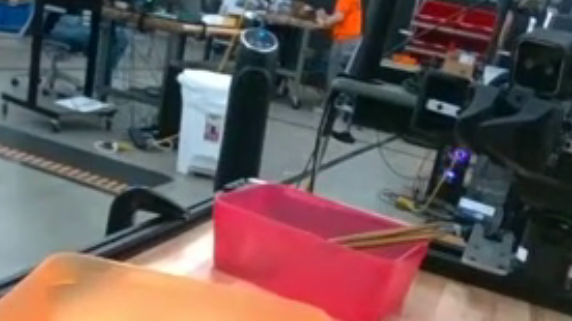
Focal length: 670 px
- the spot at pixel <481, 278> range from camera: 73.4 cm.
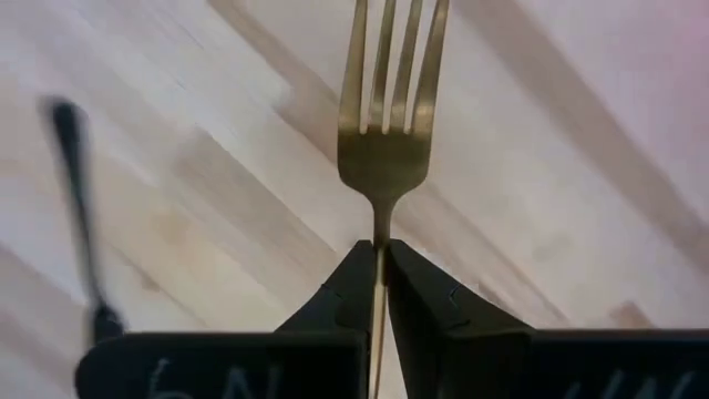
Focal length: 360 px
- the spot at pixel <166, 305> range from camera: 20.2 cm.
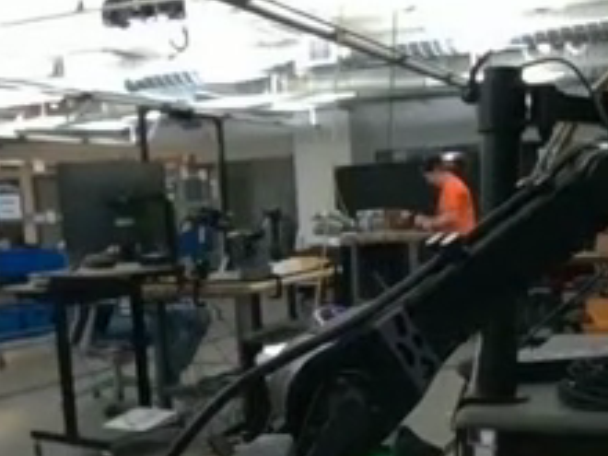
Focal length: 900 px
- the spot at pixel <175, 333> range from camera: 497.3 cm.
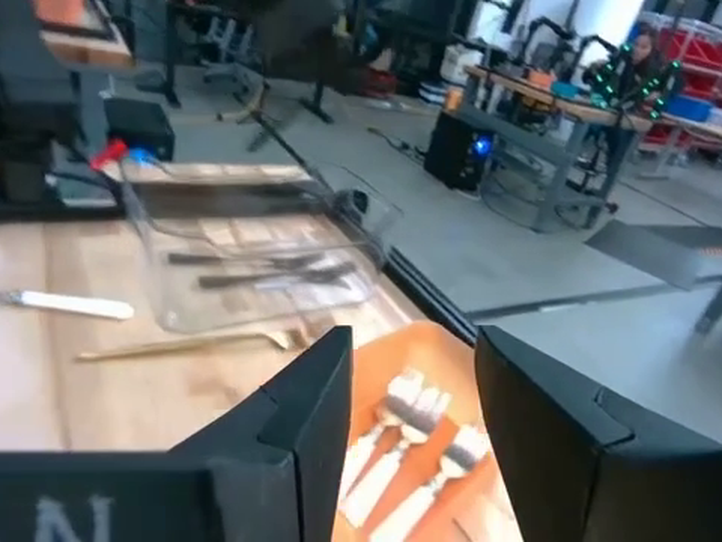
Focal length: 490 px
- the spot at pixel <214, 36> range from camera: 431.4 cm.
